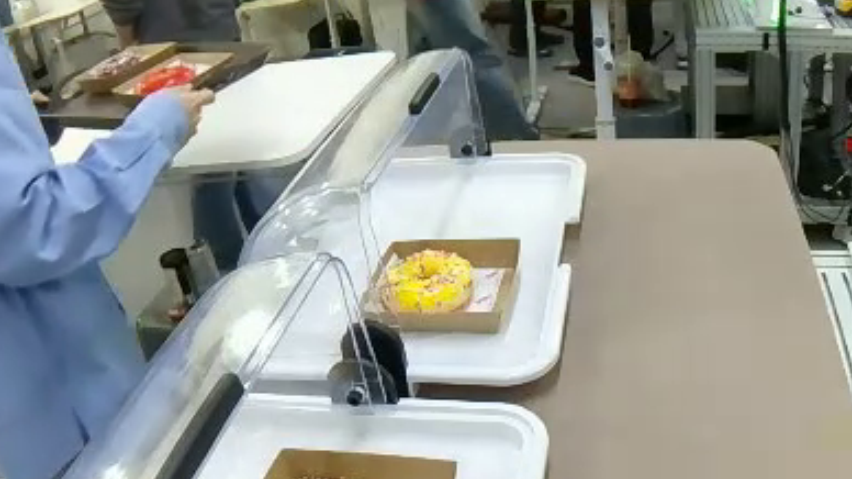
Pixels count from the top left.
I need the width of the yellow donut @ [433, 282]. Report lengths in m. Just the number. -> 0.084
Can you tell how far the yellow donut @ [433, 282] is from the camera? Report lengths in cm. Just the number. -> 76.8
